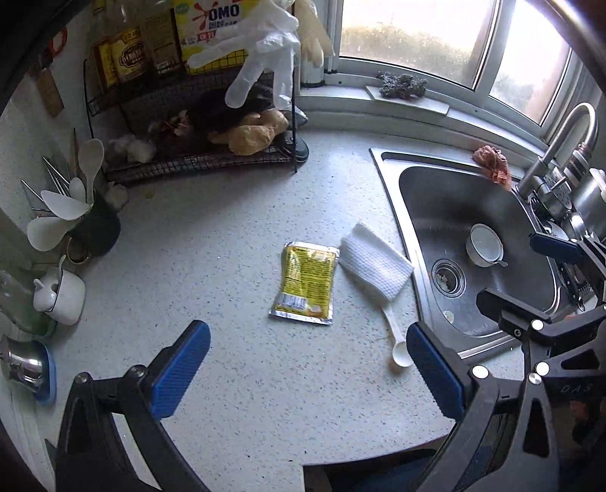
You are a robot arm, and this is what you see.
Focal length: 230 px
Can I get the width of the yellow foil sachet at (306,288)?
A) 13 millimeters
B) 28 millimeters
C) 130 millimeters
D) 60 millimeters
D)
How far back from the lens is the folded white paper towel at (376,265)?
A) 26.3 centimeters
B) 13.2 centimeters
A)
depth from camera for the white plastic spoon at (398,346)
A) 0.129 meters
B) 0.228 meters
B)
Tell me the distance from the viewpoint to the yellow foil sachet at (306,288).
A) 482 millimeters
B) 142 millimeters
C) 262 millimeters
C)
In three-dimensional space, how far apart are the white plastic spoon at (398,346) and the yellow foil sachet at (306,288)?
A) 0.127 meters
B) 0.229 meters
A)
